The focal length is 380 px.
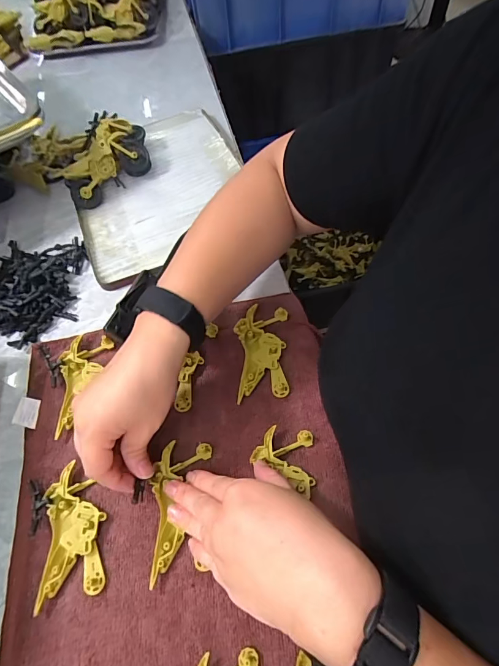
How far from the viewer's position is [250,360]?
376 millimetres

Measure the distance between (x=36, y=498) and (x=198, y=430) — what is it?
5.67 inches

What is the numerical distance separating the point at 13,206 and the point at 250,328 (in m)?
0.413

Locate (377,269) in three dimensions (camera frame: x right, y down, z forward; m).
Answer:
(0.097, -0.047, 0.285)

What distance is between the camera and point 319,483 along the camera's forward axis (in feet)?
1.017

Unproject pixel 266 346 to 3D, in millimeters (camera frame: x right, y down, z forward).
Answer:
(18, 15, 381)

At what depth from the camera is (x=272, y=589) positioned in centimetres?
20.0

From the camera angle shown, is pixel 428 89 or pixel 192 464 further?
pixel 192 464

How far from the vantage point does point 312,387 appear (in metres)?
0.362

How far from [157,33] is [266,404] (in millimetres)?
823

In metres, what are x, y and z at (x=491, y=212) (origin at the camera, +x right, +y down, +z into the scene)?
(0.130, -0.064, 0.201)

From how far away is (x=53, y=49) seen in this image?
0.750 metres

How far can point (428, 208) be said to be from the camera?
23.7 centimetres

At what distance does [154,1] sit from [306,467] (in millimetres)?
951

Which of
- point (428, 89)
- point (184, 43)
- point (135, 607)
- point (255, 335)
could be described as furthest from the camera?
point (184, 43)

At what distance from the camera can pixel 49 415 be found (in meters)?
0.372

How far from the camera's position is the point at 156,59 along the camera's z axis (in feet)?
2.598

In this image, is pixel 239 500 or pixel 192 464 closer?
pixel 239 500

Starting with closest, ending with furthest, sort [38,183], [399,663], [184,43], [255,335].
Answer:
[399,663] < [255,335] < [38,183] < [184,43]

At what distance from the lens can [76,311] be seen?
0.445 meters

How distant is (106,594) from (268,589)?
0.524 ft

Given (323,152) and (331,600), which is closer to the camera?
(331,600)

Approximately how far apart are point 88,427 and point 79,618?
149 mm
